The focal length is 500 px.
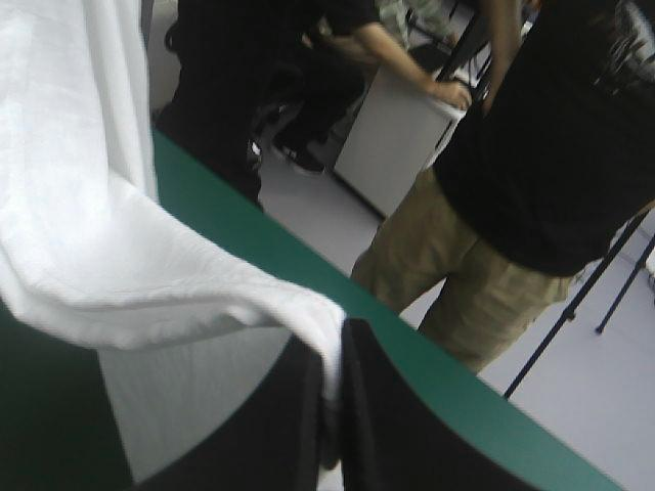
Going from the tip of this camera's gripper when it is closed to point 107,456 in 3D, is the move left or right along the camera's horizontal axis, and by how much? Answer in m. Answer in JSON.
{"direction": "left", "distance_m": 0.230}

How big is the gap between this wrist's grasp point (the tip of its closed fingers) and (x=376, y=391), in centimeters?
3.7

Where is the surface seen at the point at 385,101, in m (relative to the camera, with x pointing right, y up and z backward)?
(0.230, 0.469, -1.976)

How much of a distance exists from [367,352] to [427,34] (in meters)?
2.264

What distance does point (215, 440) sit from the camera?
0.071m

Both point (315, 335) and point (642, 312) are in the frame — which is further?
point (642, 312)

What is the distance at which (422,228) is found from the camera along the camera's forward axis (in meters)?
0.950

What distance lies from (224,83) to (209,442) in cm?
142.8

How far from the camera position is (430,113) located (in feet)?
6.142

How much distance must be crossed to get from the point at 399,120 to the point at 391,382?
1.942 meters

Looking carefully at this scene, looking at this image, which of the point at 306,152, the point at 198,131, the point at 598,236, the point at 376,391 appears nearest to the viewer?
the point at 376,391

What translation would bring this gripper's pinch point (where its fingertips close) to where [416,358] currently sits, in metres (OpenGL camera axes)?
(0.139, -0.183, -0.674)

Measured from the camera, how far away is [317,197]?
217.1 centimetres

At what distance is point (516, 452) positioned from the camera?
740 mm

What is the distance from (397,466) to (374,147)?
6.777ft

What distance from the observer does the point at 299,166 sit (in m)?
2.231

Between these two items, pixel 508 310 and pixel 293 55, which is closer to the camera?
pixel 508 310

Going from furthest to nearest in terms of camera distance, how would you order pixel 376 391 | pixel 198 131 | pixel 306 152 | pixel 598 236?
pixel 306 152 → pixel 198 131 → pixel 598 236 → pixel 376 391

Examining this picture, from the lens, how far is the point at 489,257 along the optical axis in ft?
2.854

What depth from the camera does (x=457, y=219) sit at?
89.3 cm

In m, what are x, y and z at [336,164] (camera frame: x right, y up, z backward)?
(0.044, 0.258, -2.259)

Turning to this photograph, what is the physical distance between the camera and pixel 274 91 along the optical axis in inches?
75.27

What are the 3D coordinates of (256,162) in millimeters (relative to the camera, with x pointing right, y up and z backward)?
(-289, 246, -2083)

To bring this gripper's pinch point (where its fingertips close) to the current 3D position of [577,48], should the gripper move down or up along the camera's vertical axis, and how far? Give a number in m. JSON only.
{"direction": "up", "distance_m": 0.252}

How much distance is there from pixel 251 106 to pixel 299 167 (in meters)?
0.735

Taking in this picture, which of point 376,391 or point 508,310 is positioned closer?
point 376,391

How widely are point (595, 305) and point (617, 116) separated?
202.6 cm
